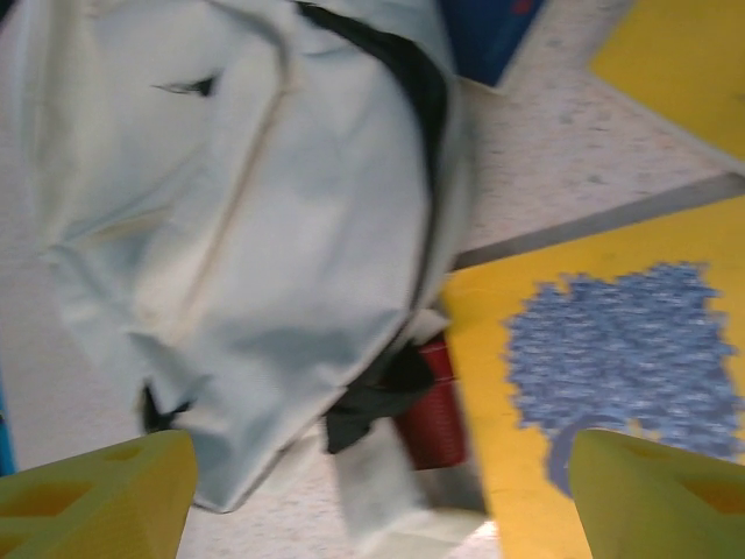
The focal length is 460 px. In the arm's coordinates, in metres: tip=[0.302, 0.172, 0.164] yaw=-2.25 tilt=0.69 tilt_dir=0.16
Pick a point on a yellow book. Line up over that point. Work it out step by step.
Yellow book: at (673, 57)
Where the gripper would land: (537, 351)
Offset right in the picture ~ 0.054 m
Offset up in the picture ~ 0.119 m
Picture right, in the arm's axes = (cos(yaw), sin(yaw)) = (cos(-2.25), sin(-2.25)) = (-0.628, -0.778)
Picture up, in the arm's axes = (-sin(yaw), cos(yaw)) = (0.778, -0.628)
Move = offset right * picture right + offset up * picture up = 0.054 * (-0.628, -0.778) + 0.119 * (0.778, -0.628) = (0.059, -0.117) m
Target = tip + move = (0.302, 0.172) + (0.059, -0.117) = (0.361, 0.055) m
Distance to move = sqrt(0.059**2 + (-0.117)**2) = 0.131 m
Lined up already (within 0.02 m)? 0.131 >= 0.02, so no
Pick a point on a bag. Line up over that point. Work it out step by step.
Bag: at (249, 181)
Where the gripper would land: (537, 351)
Offset right in the picture ~ -0.163 m
Offset up in the picture ~ 0.095 m
Picture right, in the arm's axes = (cos(yaw), sin(yaw)) = (cos(-2.25), sin(-2.25)) = (-0.628, -0.778)
Picture up, in the arm's axes = (-sin(yaw), cos(yaw)) = (0.778, -0.628)
Move = offset right * picture right + offset up * picture up = -0.163 * (-0.628, -0.778) + 0.095 * (0.778, -0.628) = (0.176, 0.067) m
Target = tip + move = (0.302, 0.172) + (0.176, 0.067) = (0.478, 0.239) m
Distance to move = sqrt(0.176**2 + 0.067**2) = 0.188 m
Lined up already (within 0.02 m)? 0.188 >= 0.02, so no
